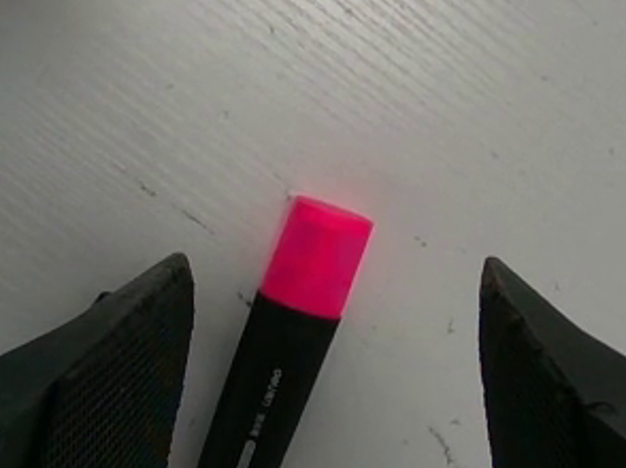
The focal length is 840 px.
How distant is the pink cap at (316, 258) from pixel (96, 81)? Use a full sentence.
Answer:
The segment joining pixel (96, 81) and the pink cap at (316, 258) has a length of 85 millimeters.
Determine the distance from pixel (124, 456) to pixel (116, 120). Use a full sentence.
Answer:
The straight-line distance between pixel (124, 456) and pixel (116, 120) is 160 millimeters.
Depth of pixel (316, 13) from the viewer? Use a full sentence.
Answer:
The camera is separated from pixel (316, 13) by 257 millimeters.
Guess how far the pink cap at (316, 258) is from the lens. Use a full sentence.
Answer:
From where the picture was taken, the pink cap at (316, 258) is about 259 millimeters away.
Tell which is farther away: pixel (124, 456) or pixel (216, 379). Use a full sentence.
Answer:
Depth comparison of pixel (124, 456) and pixel (216, 379): the farther is pixel (216, 379).
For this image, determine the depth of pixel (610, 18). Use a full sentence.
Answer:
The range from the camera to pixel (610, 18) is 268 millimeters.
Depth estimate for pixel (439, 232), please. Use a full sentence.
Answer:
The distance between the camera and pixel (439, 232) comes out to 274 millimeters.
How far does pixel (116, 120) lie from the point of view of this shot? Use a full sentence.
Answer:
The camera sees pixel (116, 120) at a depth of 256 millimeters.
